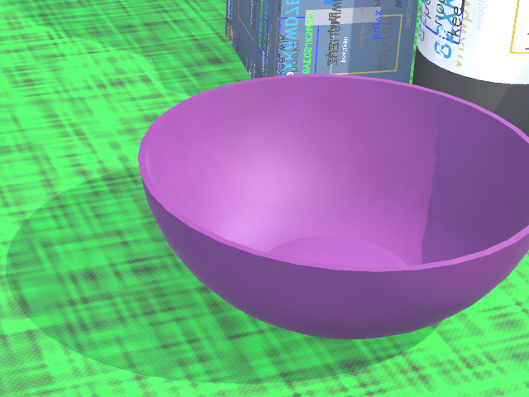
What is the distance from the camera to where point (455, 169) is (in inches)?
22.59

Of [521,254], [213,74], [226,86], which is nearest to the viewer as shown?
[521,254]

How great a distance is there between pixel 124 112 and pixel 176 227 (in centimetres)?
21.8

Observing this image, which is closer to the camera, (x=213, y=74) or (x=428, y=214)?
(x=428, y=214)

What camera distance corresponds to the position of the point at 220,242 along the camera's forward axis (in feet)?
1.506

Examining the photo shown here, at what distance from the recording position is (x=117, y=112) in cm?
68.3

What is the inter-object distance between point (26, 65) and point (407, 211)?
0.262 m

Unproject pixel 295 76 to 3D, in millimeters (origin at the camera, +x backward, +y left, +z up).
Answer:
(-587, -14, 55)

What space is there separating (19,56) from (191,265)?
29.6 cm

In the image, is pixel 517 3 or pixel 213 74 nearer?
pixel 517 3

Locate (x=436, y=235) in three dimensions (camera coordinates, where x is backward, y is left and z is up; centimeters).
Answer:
(-56.6, -7.5, -1.6)

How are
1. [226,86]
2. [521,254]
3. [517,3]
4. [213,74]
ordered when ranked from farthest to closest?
1. [213,74]
2. [517,3]
3. [226,86]
4. [521,254]

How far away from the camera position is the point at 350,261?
0.558m

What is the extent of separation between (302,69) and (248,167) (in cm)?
11.0

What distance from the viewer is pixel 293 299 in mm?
462

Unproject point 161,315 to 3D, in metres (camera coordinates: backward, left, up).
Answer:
(-0.523, 0.042, -0.047)

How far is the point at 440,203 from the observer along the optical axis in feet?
1.881

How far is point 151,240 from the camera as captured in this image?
0.573m

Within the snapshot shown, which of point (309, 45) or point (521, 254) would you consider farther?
point (309, 45)

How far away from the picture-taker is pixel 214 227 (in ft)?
1.828

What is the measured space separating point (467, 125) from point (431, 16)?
0.333 ft

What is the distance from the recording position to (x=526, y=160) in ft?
1.770

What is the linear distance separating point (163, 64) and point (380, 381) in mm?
307
